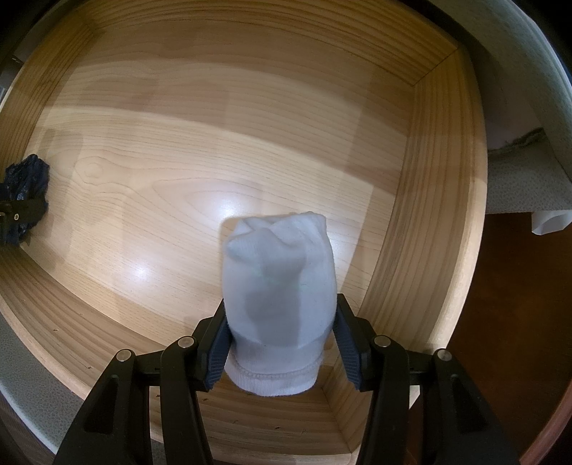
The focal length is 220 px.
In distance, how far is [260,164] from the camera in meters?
0.134

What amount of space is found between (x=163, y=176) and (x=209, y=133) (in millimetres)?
42

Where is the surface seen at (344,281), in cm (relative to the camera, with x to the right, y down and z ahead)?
(4.0, 3.3, 14.4)

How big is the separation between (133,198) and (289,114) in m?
0.122

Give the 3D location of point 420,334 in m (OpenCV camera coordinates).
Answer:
(0.066, 0.048, 0.083)

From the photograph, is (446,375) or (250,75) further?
(250,75)

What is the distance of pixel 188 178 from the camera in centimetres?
12.8

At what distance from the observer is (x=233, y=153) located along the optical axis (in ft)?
0.432

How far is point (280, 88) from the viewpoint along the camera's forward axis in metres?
0.134

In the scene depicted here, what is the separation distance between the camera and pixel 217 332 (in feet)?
0.255

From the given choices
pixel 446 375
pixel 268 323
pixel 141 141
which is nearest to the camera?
pixel 446 375

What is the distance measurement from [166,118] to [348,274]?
0.553 feet

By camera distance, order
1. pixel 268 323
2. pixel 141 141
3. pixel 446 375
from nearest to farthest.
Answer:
pixel 446 375 → pixel 268 323 → pixel 141 141

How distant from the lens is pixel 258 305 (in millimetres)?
88

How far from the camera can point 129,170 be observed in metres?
0.122

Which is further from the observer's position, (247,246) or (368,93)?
(368,93)

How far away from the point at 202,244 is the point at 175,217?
2.6 cm

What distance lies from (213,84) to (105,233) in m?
0.134

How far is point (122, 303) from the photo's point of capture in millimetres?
123

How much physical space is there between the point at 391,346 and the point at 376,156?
0.128 m

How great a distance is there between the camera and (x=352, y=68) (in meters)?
0.140

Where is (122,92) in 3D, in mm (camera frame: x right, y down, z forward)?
(-132, -117, 114)

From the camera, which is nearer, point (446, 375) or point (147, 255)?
point (446, 375)
